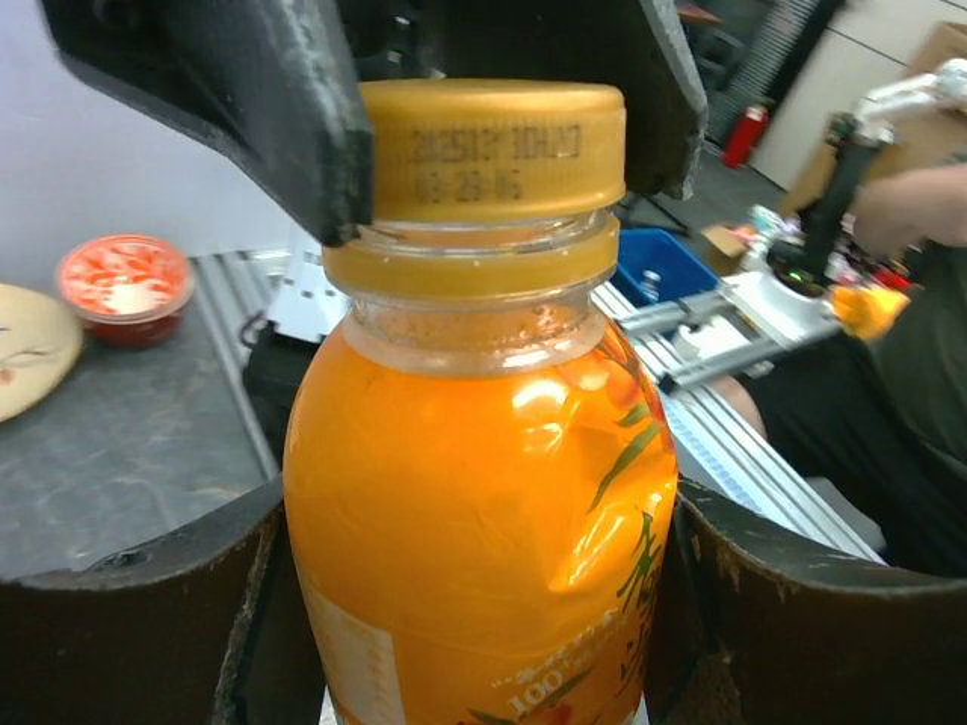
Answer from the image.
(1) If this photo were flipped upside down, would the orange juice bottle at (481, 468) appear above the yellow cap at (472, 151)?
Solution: yes
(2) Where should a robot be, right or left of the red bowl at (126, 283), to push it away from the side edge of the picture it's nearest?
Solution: left
